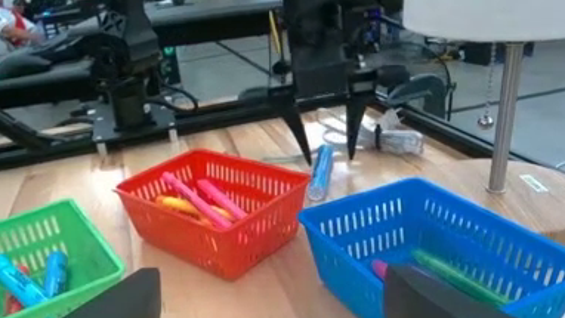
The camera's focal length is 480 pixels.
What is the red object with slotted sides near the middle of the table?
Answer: It is a red plastic basket.
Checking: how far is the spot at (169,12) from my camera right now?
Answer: Approximately 107.6 cm
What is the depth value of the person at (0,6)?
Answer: Approximately 422.2 cm
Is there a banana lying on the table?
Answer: No, there isn't.
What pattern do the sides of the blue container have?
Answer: Its sides have rows of narrow slots.
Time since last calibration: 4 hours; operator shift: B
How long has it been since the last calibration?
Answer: It has been 4 hours since the last calibration.
